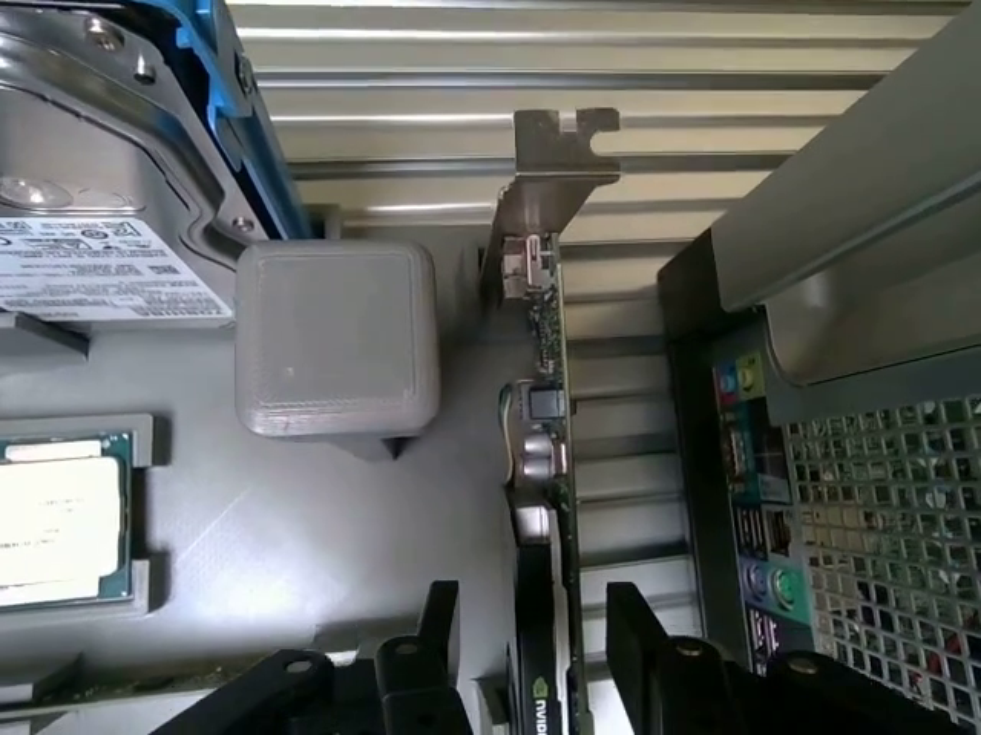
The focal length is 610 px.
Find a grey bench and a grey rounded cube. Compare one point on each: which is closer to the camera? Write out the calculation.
Grey bench: at (308, 582), depth ≈ 20.8 cm
Grey rounded cube: at (337, 339), depth ≈ 8.4 cm
Depths: 8.4 < 20.8
Closer to the camera: grey rounded cube
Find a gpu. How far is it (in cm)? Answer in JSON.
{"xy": [546, 415], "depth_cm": 14.9}
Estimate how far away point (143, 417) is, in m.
0.200
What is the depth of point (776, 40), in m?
0.281
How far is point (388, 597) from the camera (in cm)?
21.1
